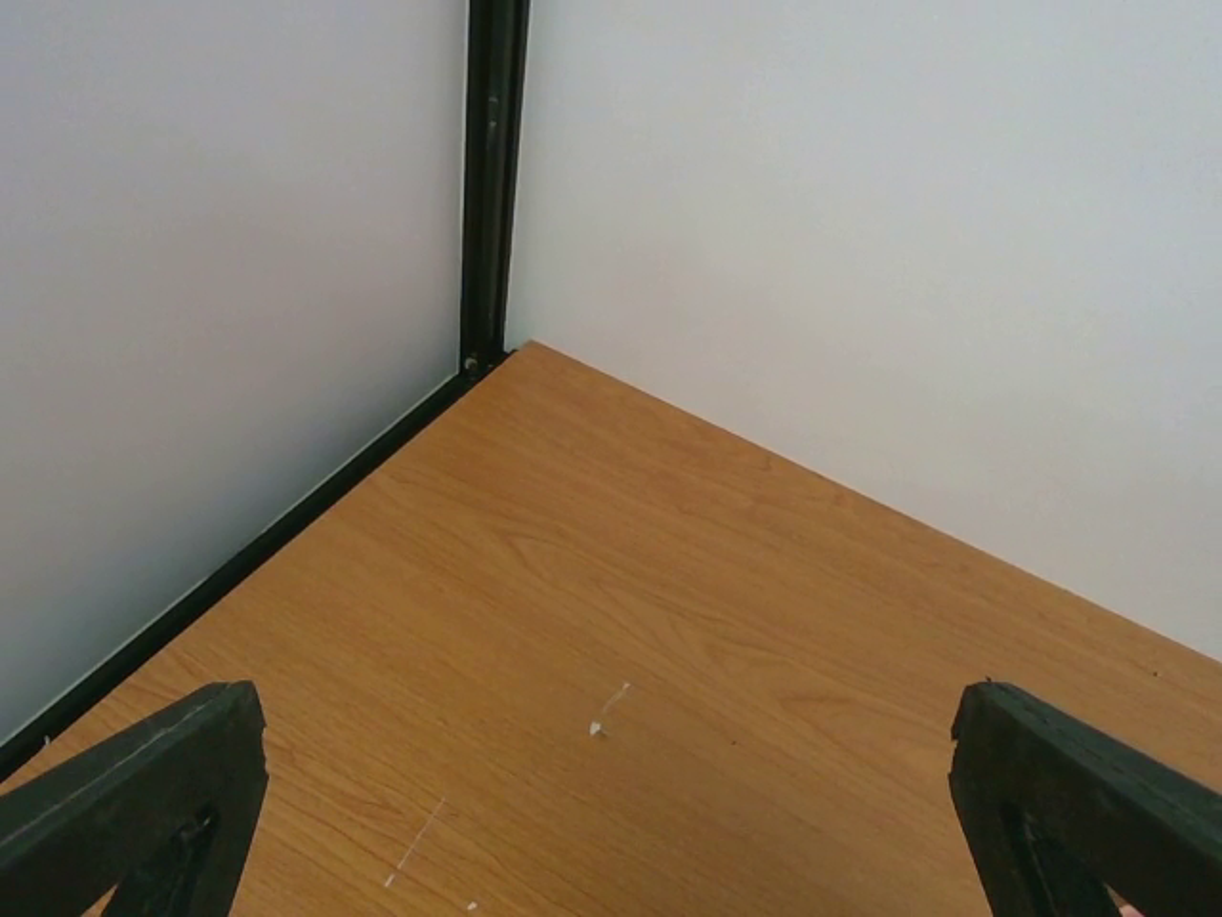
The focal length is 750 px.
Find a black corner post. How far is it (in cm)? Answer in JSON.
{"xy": [485, 119], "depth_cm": 53.6}
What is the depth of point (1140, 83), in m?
0.373
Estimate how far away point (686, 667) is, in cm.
44.9
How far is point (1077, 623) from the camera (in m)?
0.528
